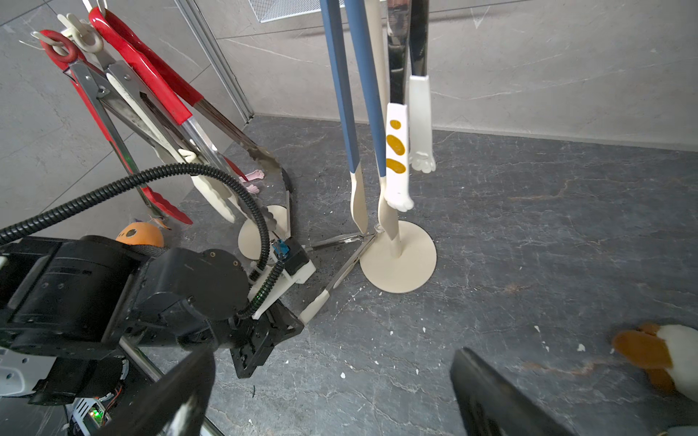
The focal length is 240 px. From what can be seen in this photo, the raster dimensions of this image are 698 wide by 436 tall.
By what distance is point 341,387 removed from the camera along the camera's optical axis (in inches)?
14.61

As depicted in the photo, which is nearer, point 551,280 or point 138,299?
point 138,299

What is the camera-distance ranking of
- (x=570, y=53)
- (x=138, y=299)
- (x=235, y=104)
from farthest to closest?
(x=235, y=104), (x=570, y=53), (x=138, y=299)

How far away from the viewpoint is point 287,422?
365mm

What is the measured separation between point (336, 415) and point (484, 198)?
0.436 m

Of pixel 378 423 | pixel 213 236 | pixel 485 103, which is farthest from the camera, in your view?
pixel 213 236

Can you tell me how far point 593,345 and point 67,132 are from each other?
3.438 feet

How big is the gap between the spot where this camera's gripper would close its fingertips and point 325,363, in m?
0.343

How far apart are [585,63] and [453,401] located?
0.556 m

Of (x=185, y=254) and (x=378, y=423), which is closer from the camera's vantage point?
(x=185, y=254)

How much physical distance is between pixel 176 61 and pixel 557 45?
0.913 m

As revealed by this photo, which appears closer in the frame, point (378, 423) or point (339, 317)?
point (378, 423)

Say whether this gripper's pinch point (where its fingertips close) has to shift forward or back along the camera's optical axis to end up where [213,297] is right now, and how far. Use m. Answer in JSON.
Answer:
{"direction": "forward", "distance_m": 0.096}

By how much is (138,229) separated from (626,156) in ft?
3.304

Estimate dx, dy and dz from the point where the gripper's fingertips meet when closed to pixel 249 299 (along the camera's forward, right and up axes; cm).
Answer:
(15.0, -8.8, -2.5)

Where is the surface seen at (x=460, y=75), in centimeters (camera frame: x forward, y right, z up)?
(52.0, 26.5, 28.4)

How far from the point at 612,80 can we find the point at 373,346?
0.585 m

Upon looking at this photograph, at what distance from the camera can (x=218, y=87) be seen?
0.842 metres

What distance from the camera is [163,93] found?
277 millimetres

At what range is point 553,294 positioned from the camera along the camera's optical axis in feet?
1.194

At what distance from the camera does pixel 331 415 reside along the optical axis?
35.5cm

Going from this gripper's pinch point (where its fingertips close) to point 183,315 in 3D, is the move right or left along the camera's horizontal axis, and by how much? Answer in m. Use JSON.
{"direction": "left", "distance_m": 0.114}

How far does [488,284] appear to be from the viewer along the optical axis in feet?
1.292

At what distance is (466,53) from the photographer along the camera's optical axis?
0.486 m

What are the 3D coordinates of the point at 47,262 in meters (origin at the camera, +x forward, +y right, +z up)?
(0.183, -0.218, -0.031)

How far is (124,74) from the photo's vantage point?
0.842 feet

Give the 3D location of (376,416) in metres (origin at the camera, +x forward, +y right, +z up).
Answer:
(0.341, 0.057, -0.259)
